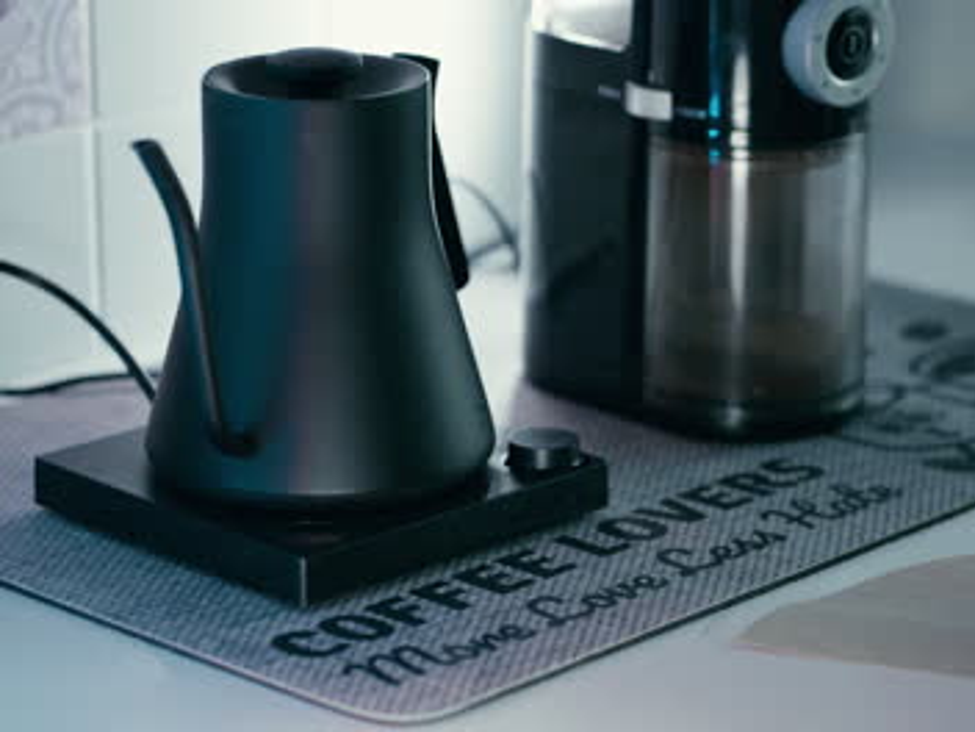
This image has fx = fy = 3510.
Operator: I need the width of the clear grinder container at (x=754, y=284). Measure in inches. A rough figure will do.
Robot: 4 inches or so.
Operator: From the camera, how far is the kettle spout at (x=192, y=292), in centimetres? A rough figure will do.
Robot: Depth: 139 centimetres.
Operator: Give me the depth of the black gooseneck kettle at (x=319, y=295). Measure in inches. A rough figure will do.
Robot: I'd say 55 inches.
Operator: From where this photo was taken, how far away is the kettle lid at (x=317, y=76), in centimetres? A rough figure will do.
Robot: Close to 141 centimetres.
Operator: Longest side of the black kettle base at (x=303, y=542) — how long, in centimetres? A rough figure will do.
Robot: It's 23 centimetres long.
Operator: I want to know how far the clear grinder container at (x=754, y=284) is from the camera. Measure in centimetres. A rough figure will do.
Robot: It's about 160 centimetres away.
